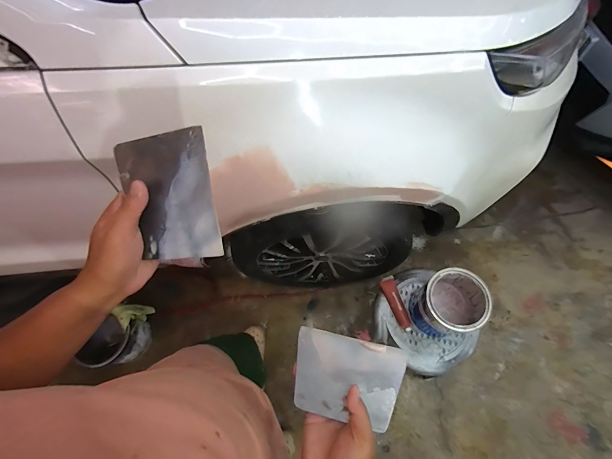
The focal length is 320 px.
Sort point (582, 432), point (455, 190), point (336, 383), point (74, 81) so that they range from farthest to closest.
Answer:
1. point (582, 432)
2. point (455, 190)
3. point (74, 81)
4. point (336, 383)

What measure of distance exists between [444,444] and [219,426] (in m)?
1.229

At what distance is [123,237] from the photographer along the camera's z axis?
0.329m

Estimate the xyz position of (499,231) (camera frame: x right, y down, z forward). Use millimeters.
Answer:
(924, 11, 1503)

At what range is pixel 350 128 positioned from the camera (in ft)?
2.360

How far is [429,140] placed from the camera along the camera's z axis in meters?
0.762

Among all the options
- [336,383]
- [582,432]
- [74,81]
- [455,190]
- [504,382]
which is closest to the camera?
[336,383]

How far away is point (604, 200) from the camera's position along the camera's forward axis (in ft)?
5.172

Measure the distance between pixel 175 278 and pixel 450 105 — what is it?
4.332 feet

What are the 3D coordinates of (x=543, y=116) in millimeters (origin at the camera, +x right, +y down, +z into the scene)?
(637, -305, 846)

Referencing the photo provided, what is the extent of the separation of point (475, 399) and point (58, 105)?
156.4 cm

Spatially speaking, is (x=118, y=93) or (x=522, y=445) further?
(x=522, y=445)

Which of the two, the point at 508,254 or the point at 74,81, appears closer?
the point at 74,81

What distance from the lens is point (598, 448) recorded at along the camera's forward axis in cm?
116.6

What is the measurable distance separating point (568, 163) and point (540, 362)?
38.95 inches

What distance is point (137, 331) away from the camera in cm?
133.0

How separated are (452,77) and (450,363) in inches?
31.77

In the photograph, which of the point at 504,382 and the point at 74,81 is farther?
the point at 504,382

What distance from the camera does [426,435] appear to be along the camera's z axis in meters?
1.259

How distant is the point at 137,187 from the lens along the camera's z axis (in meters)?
0.323

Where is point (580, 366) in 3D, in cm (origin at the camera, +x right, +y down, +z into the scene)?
(109.8, 55.0, 126.3)

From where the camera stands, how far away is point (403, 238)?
3.596ft

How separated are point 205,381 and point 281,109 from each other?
511 mm
